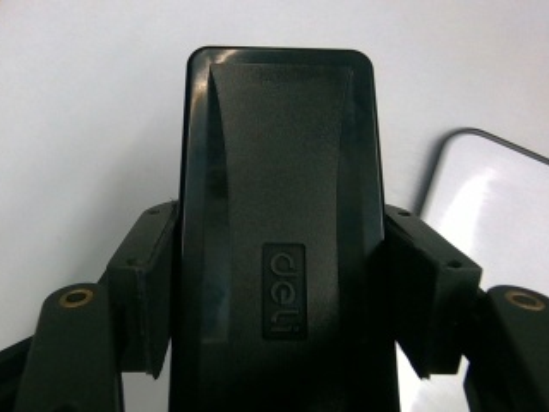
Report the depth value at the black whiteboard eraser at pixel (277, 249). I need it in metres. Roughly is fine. 0.08
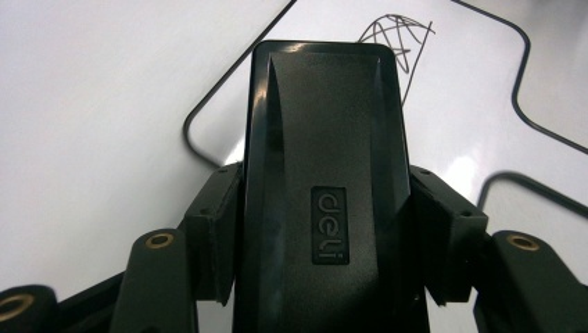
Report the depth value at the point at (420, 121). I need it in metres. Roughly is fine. 0.18
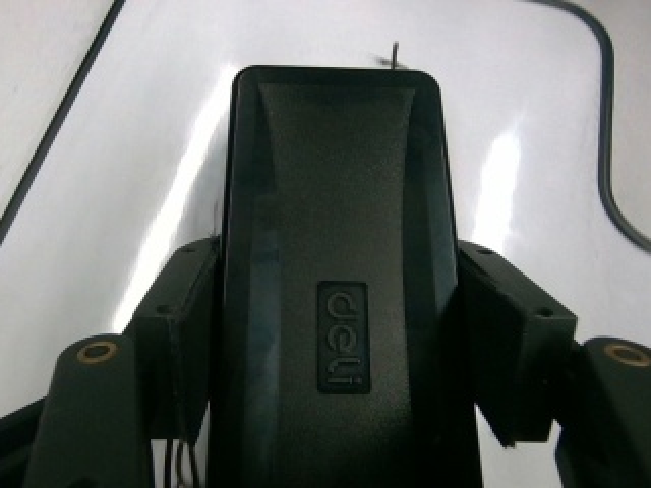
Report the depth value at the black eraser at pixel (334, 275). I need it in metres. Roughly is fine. 0.08
